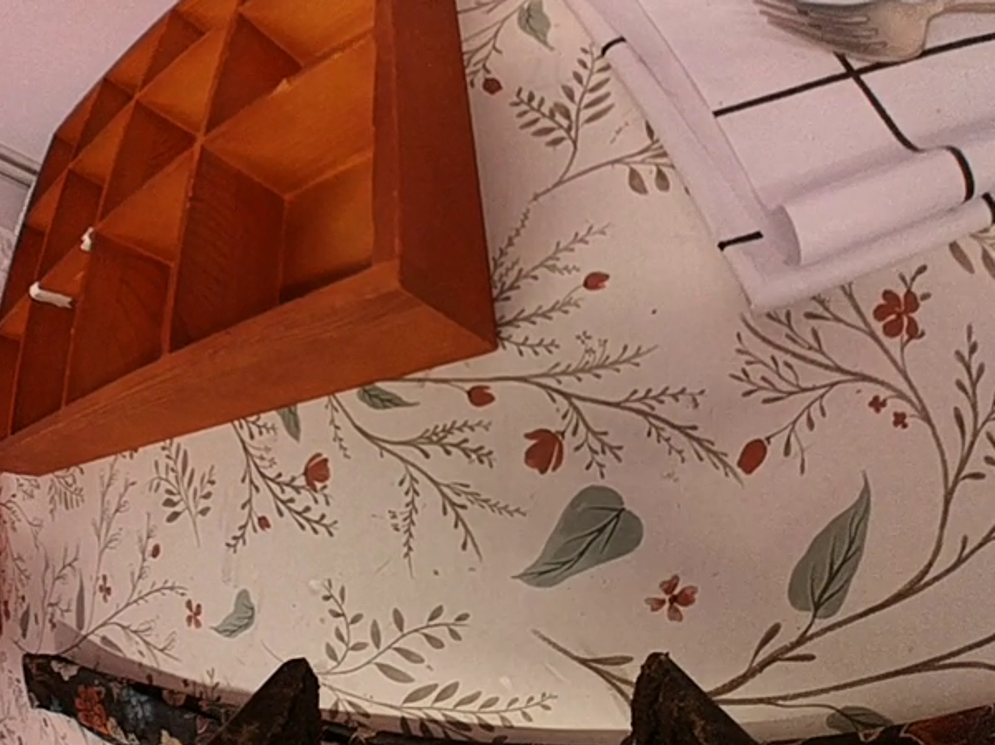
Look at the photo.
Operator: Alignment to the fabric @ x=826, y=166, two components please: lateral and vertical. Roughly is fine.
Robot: 9 centimetres to the right and 9 centimetres up
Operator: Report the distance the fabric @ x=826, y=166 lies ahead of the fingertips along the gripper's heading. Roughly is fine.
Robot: About 7 centimetres
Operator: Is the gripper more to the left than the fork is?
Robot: Yes
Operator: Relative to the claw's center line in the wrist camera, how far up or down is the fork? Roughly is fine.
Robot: 14 centimetres up
